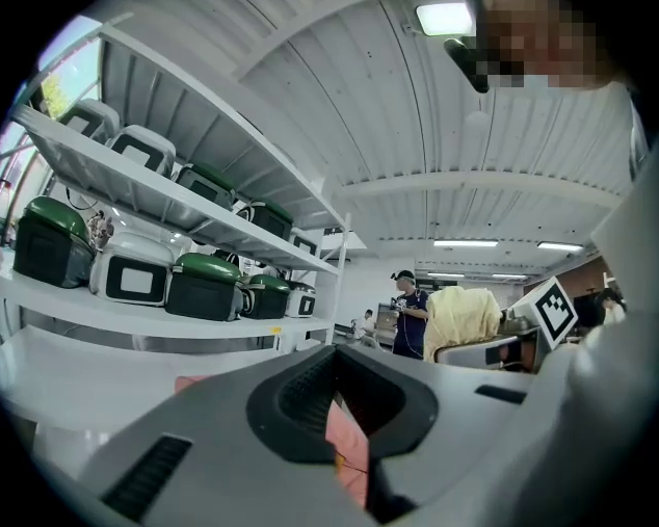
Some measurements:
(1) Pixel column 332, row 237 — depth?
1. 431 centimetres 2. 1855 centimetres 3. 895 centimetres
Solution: 1
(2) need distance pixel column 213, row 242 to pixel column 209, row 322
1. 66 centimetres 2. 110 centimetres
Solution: 1
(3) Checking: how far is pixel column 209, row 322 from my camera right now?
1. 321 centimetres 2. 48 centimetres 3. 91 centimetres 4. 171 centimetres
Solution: 2
